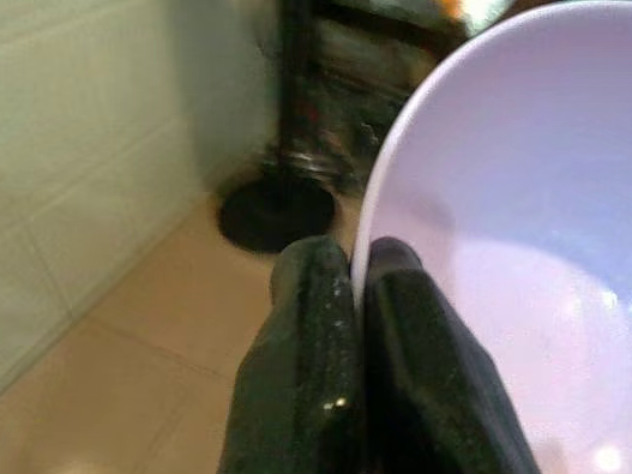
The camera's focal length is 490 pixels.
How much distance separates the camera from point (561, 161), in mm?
roughly 121 millimeters
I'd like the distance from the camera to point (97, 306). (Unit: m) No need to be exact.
roughly 0.98 meters
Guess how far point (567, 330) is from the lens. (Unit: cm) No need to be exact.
roughly 13 centimeters
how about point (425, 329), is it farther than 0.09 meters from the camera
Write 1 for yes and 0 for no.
0
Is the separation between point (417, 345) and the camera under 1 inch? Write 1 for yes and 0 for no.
0
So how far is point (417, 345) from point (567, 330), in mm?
roughly 85 millimeters
